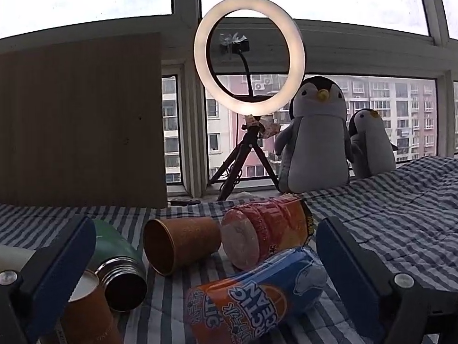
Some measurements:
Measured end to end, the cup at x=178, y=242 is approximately 10 cm.
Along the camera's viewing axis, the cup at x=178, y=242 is 32 cm out.
